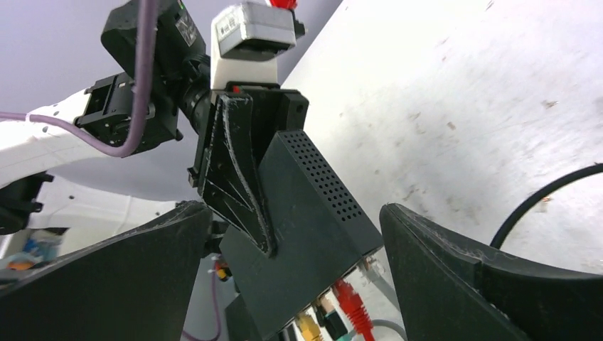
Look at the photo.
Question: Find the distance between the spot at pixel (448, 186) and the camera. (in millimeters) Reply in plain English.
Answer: The camera is separated from the spot at pixel (448, 186) by 342mm.

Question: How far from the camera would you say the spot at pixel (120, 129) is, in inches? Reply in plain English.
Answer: The estimated depth of the spot at pixel (120, 129) from the camera is 11.6in.

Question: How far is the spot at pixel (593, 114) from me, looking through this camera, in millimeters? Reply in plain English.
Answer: The distance between the lens and the spot at pixel (593, 114) is 263mm.

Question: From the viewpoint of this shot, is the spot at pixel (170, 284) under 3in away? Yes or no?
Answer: No.

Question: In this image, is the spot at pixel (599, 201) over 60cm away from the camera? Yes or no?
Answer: No.

